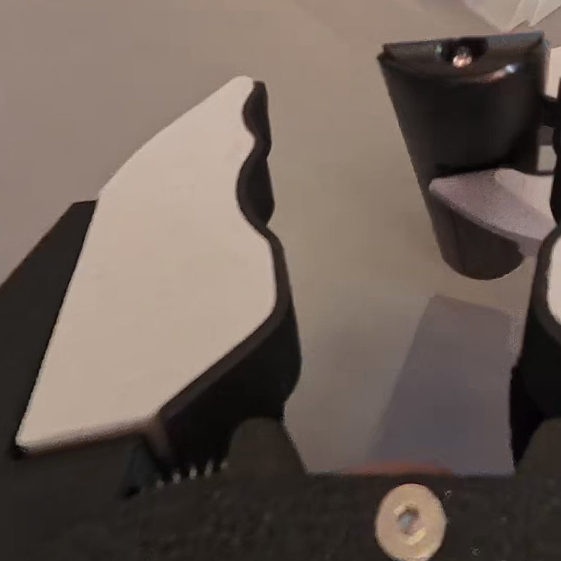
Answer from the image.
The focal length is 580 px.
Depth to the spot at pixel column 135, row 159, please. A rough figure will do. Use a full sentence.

Judging by eye, the spot at pixel column 135, row 159 is 10 cm from the camera.

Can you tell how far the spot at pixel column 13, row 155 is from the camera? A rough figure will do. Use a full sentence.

The spot at pixel column 13, row 155 sits 33 cm from the camera.

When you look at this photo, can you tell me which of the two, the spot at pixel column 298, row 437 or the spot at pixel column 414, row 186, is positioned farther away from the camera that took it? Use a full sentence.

In this photo, of the spot at pixel column 298, row 437 and the spot at pixel column 414, row 186, the more distant one is the spot at pixel column 414, row 186.

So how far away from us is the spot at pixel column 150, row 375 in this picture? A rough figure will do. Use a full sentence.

Measured from the camera, the spot at pixel column 150, row 375 is 7 cm away.

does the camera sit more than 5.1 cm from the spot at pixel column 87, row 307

Yes.

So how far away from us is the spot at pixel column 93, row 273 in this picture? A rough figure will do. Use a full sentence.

Looking through the camera, the spot at pixel column 93, row 273 is about 9 cm away.

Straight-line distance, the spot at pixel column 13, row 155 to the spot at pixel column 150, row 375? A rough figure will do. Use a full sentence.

From the spot at pixel column 13, row 155 to the spot at pixel column 150, row 375 it is 29 cm.

